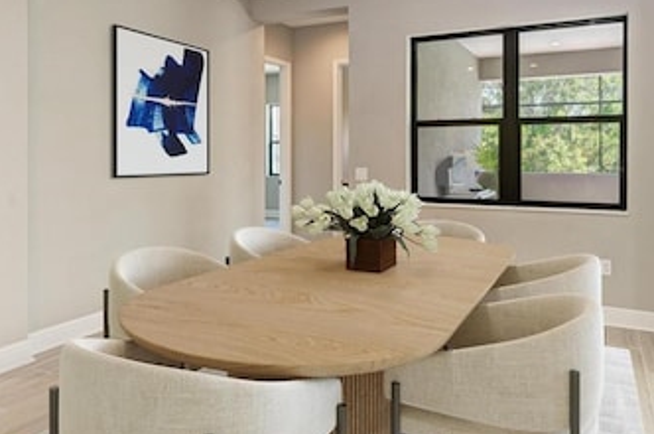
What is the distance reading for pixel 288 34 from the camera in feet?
20.0

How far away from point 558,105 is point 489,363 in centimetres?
274

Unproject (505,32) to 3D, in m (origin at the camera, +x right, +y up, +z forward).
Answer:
(1.36, 1.41, 3.54)

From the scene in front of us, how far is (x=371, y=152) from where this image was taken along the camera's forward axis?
4.25m

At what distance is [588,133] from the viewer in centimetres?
336

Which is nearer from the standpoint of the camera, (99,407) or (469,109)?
(99,407)

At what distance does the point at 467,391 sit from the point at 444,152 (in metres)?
2.87

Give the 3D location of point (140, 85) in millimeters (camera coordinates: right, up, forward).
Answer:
(-1304, 980, 3907)

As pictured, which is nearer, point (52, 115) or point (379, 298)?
point (379, 298)

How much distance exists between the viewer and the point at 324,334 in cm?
142

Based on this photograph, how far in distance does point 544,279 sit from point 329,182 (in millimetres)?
4260

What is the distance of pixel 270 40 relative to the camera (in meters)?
5.83

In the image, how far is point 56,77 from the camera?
11.3ft

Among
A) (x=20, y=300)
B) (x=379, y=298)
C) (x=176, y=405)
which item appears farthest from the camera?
(x=20, y=300)

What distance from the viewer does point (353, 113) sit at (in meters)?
4.29

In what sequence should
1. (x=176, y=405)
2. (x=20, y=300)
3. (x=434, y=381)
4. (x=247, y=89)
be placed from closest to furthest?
(x=176, y=405)
(x=434, y=381)
(x=20, y=300)
(x=247, y=89)

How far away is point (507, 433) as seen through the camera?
4.61ft

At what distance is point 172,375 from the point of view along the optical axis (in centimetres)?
114

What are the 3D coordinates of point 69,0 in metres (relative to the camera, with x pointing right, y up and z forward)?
(-1.59, 1.40, 3.45)

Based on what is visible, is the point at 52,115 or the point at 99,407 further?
the point at 52,115

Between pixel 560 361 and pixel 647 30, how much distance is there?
9.13ft

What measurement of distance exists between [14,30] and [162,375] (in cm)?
280

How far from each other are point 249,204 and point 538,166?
2.72m
